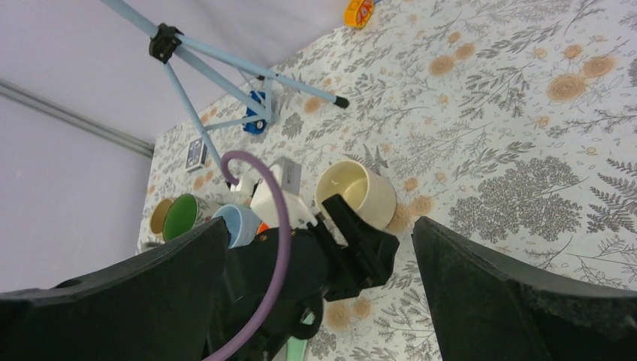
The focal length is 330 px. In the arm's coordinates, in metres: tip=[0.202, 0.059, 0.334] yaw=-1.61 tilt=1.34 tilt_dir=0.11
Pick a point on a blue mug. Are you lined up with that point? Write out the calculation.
Blue mug: at (242, 219)
Where the gripper would land if lowered straight down: (469, 289)
Offset right in the picture ≈ -0.319 m
Offset up in the picture ≈ 0.124 m
Picture right, in the arm's axes = (cos(yaw), sin(yaw)) = (cos(-1.61), sin(-1.61)) = (-0.039, -0.999)
Picture up, in the arm's axes = (-sin(yaw), cos(yaw)) = (0.999, -0.039)
Move = offset right * picture right + offset up * picture up = -0.319 * (-0.039, -0.999) + 0.124 * (0.999, -0.039) = (0.136, 0.314) m
Goal = tip + move = (0.202, 0.059) + (0.136, 0.314) = (0.338, 0.373) m
Distance to move = sqrt(0.136^2 + 0.314^2) = 0.342 m
Lined up (within 0.02 m)? 0.342 >= 0.02, so no
